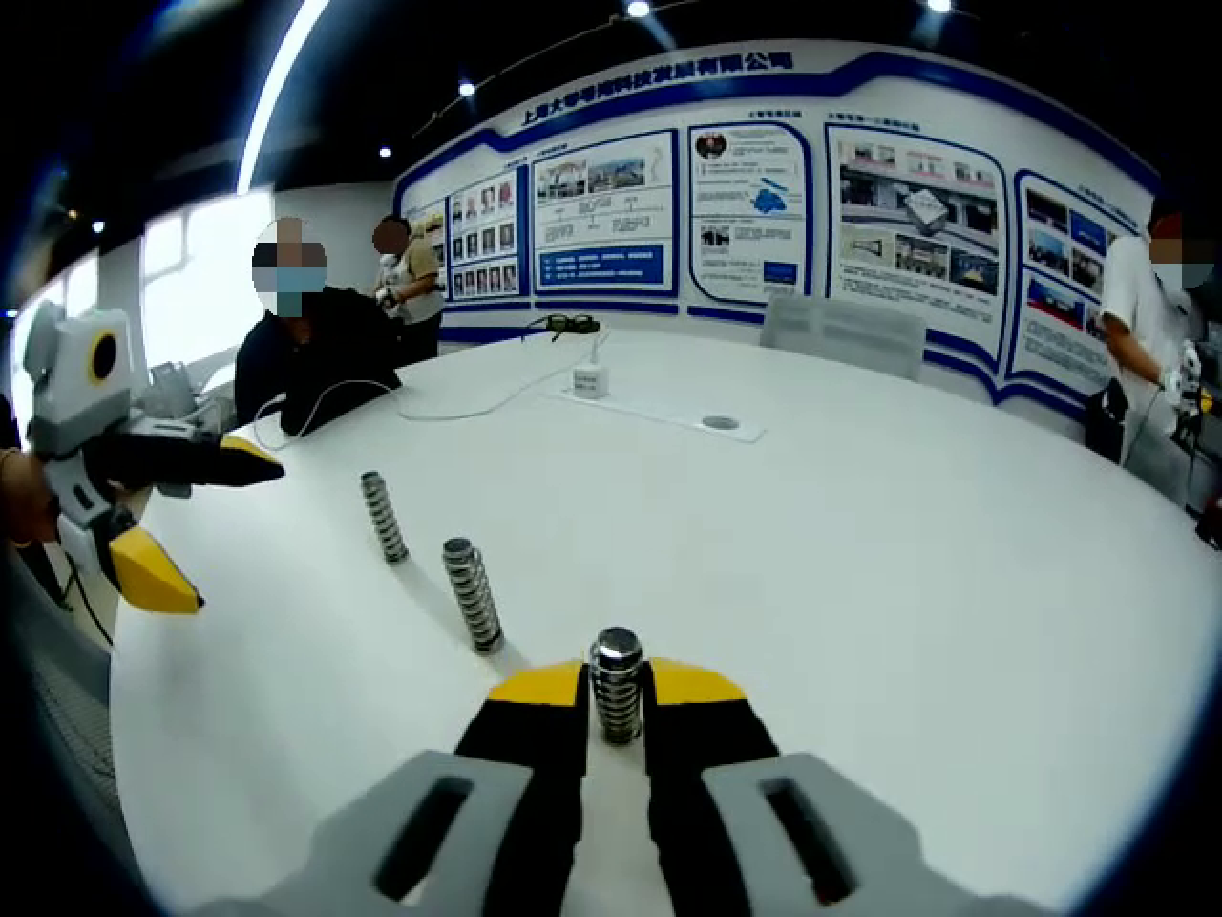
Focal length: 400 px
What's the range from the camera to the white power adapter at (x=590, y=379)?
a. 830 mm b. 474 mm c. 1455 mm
b. 474 mm
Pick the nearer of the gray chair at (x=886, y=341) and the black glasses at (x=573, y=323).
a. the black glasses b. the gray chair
b. the gray chair
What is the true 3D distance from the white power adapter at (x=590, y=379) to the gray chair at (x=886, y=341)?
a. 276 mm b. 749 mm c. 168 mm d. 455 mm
b. 749 mm
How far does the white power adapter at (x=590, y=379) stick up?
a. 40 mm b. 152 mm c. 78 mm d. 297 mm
a. 40 mm
